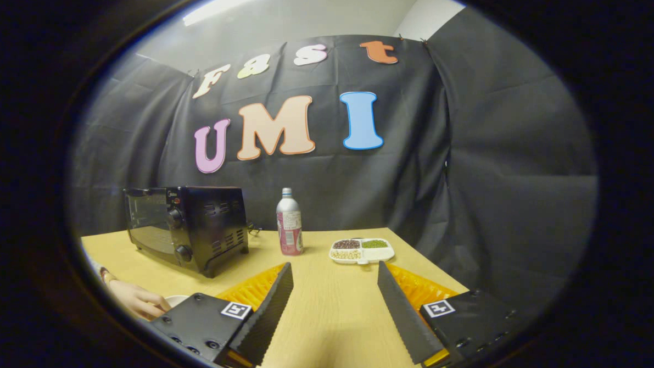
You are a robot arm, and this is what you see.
the point at (238, 219) vs the point at (284, 150) farther - the point at (284, 150)
Euclidean the point at (434, 118)–the point at (437, 272) - 78.2 cm
distance camera to the point at (434, 118) - 70.9 cm
